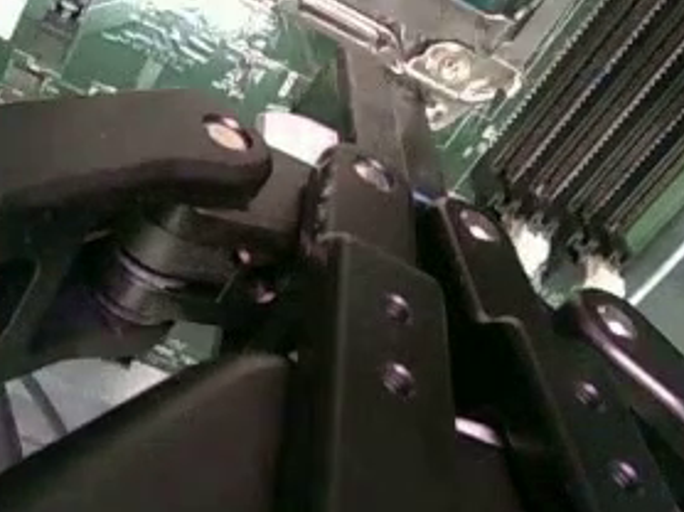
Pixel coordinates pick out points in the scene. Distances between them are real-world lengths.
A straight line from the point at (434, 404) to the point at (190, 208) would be 3.8 centimetres long.
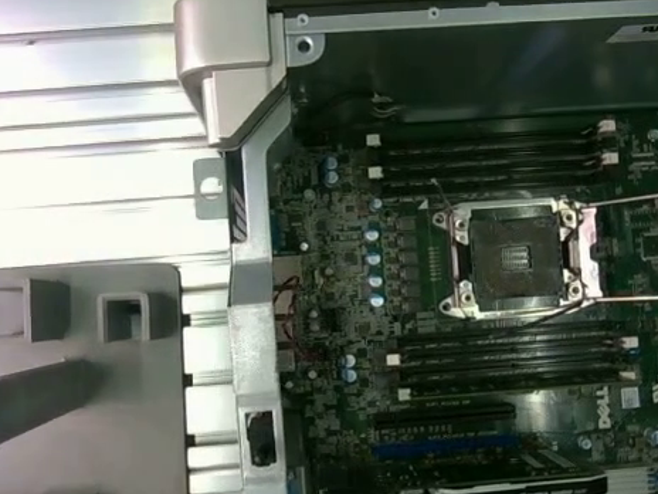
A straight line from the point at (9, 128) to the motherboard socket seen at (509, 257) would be 34.2 centimetres long.
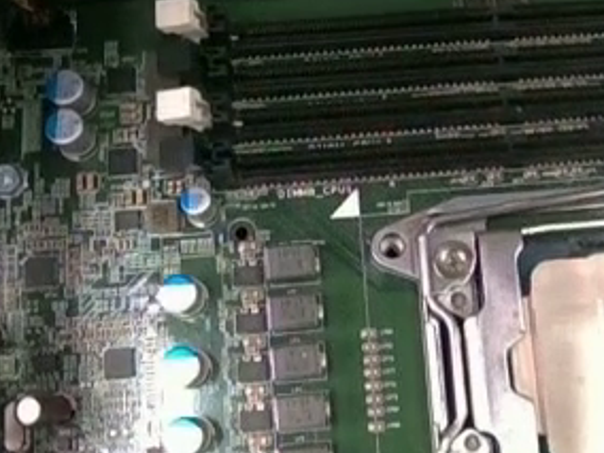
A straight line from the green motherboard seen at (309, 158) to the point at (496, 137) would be 4.2 centimetres long.
